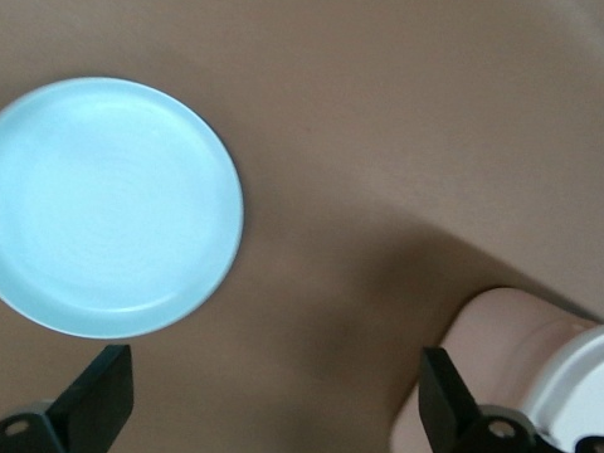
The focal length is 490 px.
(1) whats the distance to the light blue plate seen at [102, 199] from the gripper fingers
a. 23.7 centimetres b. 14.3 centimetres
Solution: a. 23.7 centimetres
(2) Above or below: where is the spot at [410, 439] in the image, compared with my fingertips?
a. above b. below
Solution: b. below
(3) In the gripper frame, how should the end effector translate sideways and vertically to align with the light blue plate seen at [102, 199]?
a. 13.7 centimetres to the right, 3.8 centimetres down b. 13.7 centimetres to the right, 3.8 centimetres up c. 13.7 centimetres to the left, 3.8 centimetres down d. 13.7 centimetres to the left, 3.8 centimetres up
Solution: d. 13.7 centimetres to the left, 3.8 centimetres up
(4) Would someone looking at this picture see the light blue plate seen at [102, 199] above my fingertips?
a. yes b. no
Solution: a. yes
